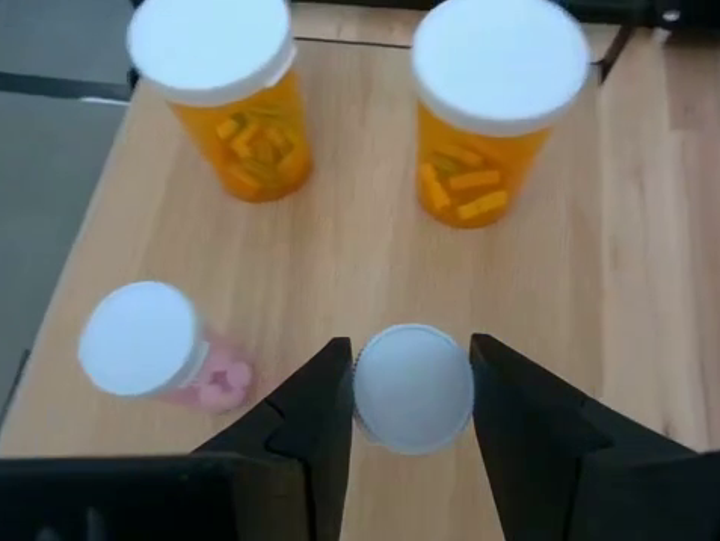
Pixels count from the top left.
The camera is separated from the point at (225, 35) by 5.2 inches.
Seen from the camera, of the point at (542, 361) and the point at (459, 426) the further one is the point at (542, 361).
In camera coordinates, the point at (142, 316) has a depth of 4.3 inches.
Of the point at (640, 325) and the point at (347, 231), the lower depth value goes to the point at (347, 231).
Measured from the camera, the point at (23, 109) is 56.2 inches away.
